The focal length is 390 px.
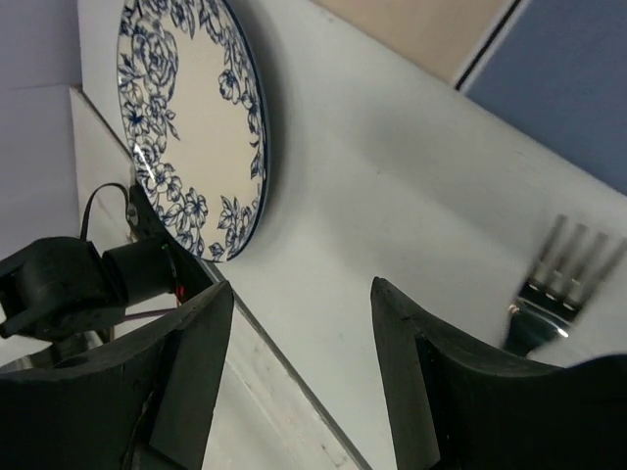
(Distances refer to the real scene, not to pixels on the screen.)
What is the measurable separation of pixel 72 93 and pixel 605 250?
0.600 m

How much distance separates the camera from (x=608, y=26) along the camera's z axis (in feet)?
0.393

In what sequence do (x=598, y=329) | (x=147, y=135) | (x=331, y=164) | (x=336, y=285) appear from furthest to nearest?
(x=147, y=135), (x=336, y=285), (x=331, y=164), (x=598, y=329)

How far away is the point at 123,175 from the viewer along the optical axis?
462 millimetres

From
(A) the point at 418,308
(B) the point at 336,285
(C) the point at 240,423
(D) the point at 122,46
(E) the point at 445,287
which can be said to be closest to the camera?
(A) the point at 418,308

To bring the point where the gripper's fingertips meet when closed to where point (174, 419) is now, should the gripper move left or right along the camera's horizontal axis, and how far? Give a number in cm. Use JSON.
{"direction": "left", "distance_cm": 2.6}

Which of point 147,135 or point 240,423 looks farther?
point 240,423

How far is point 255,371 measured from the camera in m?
0.365

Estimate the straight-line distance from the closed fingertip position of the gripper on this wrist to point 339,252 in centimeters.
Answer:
9.3

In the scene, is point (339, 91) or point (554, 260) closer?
point (554, 260)

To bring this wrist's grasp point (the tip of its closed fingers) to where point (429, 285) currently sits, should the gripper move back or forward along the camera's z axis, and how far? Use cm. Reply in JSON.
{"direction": "forward", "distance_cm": 4.9}

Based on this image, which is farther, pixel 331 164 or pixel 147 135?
pixel 147 135

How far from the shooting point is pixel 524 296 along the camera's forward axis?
0.538 ft

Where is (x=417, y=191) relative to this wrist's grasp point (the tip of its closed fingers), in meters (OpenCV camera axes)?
(0.055, -0.042, 0.038)

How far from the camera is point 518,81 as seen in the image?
0.142 m

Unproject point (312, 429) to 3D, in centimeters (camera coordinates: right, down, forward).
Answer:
(-0.3, 16.0, 32.1)

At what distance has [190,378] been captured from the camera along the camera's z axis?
0.316ft

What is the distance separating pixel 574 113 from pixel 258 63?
0.587 ft

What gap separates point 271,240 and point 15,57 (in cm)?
41.8

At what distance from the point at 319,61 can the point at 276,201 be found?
98mm

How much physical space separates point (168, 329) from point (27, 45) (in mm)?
528

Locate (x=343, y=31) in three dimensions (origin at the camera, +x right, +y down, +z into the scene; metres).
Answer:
(0.014, -0.102, 0.191)

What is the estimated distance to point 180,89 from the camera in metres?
0.302

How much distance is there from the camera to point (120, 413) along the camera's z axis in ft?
0.205

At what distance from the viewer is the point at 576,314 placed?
15.1cm

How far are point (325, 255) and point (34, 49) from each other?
46.3 centimetres

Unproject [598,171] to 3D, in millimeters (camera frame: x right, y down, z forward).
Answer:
(98, -23, 132)
